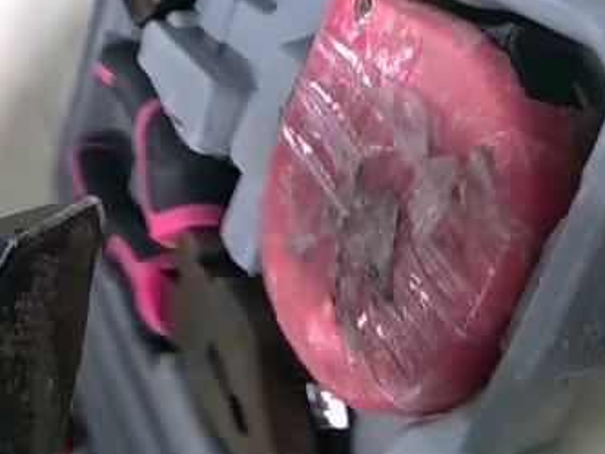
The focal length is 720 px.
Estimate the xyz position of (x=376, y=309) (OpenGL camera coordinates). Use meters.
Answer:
(0.009, -0.010, -0.093)

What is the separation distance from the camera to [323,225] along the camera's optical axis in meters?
0.10

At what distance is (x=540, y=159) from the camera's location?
0.08 metres

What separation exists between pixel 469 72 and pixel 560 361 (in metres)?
0.04

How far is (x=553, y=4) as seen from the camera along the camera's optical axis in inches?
3.03

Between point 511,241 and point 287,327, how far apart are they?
43mm

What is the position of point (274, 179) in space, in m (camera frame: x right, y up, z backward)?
(-0.005, 0.008, -0.116)

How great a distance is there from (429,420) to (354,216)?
28 mm

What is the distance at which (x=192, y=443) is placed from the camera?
15.3 centimetres

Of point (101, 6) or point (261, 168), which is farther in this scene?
point (101, 6)

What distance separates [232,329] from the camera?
5.15 inches

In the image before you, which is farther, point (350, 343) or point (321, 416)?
point (321, 416)

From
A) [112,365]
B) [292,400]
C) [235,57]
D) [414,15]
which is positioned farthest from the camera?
[112,365]

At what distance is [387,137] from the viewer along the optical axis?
9.5 centimetres

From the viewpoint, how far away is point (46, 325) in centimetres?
7.9

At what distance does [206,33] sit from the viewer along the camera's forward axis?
0.17 m

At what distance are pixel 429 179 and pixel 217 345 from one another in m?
0.07
